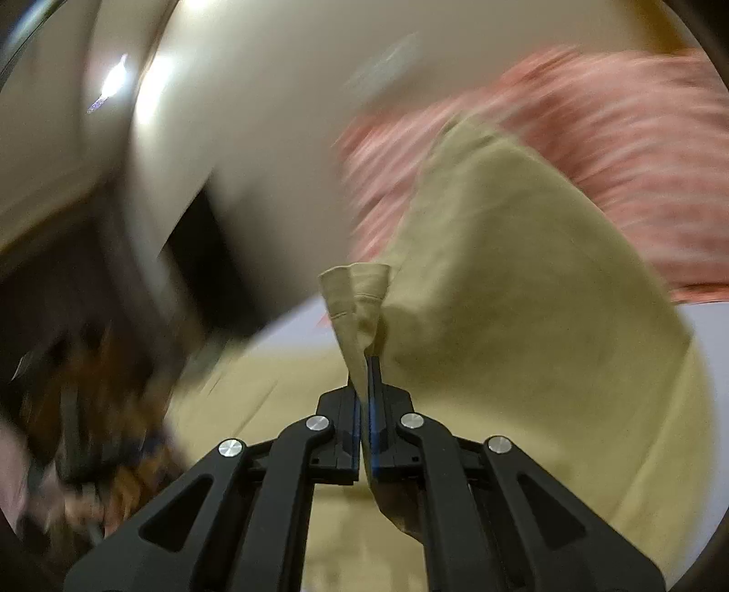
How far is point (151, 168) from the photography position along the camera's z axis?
1.45 m

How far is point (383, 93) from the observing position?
1.667 ft

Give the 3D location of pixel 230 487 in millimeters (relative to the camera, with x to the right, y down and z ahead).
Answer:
(-32, 46, 50)

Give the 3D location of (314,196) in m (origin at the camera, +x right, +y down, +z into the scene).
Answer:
(-0.145, -0.290, 0.775)

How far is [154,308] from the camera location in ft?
6.36

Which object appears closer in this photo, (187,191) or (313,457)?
(313,457)

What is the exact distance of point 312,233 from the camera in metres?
0.84

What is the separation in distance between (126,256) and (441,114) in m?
2.65

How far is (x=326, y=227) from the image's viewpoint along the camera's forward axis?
2.633 feet

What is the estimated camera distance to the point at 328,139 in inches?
25.91

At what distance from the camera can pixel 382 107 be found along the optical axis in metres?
0.53

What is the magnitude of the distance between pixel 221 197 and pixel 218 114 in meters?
0.37

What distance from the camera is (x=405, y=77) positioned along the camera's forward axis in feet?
1.51

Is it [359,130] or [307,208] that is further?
[307,208]

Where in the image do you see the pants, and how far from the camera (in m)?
[523, 342], 0.130 m

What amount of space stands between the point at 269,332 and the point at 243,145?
71.0cm

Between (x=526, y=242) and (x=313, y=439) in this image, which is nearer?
(x=313, y=439)

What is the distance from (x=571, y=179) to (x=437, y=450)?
0.50m
